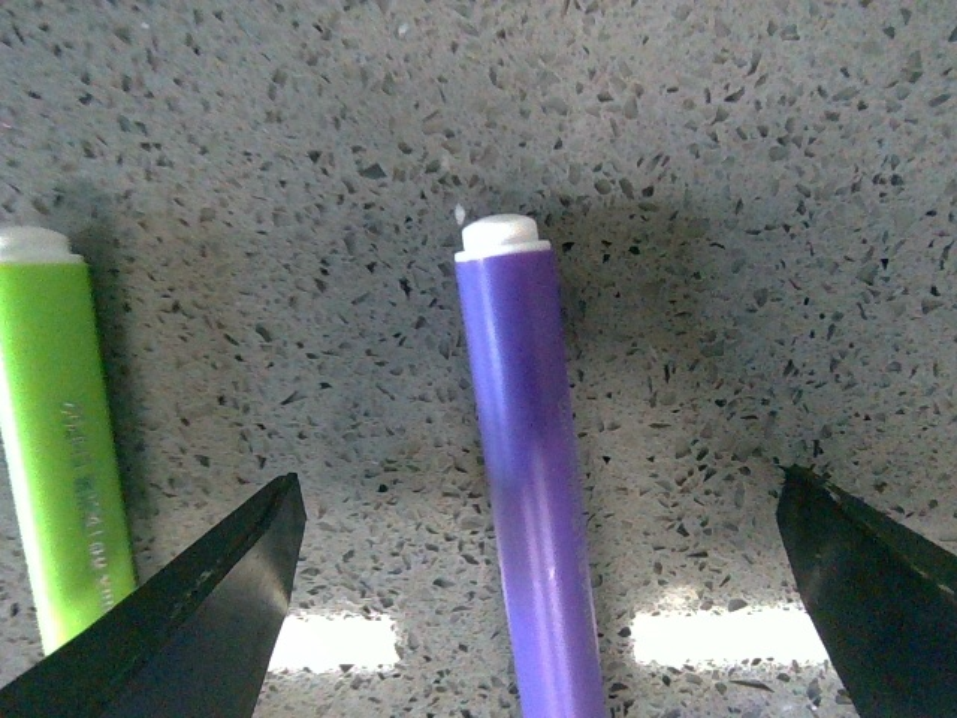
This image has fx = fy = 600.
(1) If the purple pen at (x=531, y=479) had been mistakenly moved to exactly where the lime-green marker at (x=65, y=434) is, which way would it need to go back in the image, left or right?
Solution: right
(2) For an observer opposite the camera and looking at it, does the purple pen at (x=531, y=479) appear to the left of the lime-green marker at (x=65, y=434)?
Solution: yes
